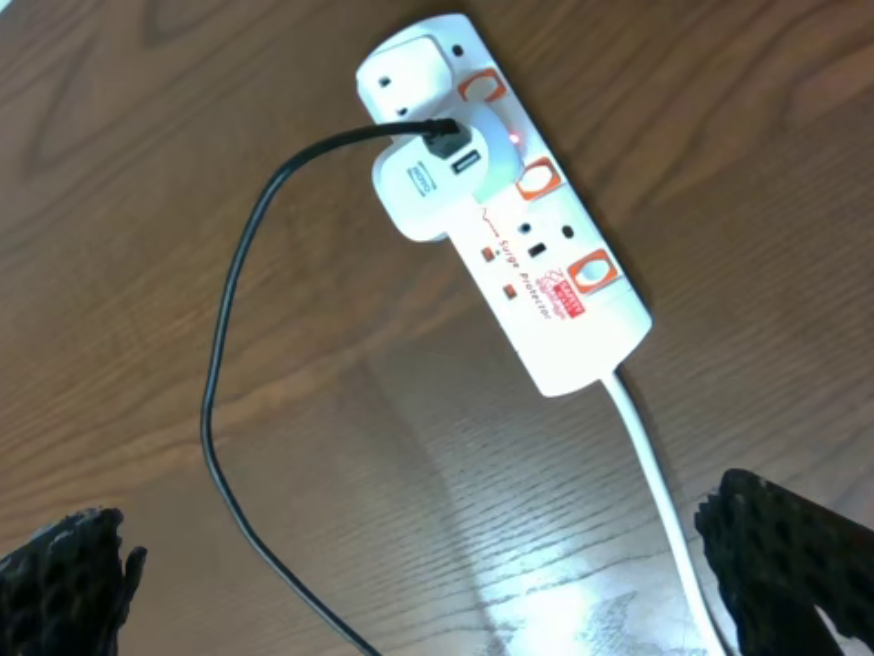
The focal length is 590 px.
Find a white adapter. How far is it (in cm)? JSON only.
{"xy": [476, 190], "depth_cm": 27.4}
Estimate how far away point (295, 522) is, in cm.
38.7
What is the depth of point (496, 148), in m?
0.27
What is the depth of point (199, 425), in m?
0.40
